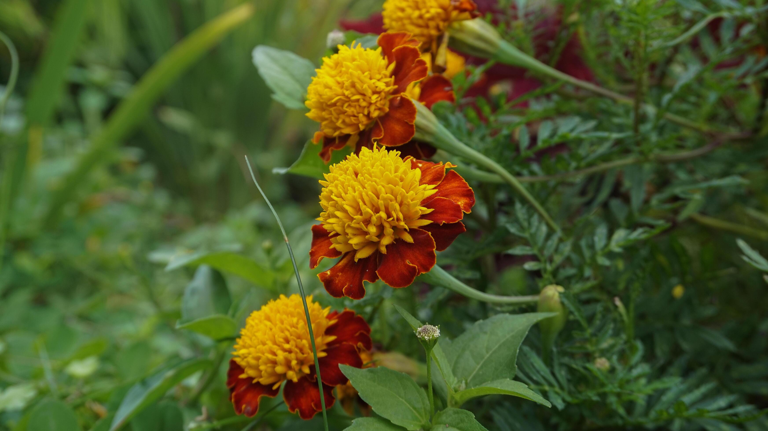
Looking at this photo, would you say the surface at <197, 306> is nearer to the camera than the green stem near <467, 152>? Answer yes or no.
no

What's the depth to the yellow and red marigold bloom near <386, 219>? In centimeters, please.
18.6 centimeters

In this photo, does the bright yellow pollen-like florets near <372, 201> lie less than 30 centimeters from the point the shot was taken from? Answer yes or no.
yes

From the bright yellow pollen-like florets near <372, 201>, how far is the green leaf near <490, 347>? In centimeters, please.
5.6 centimeters

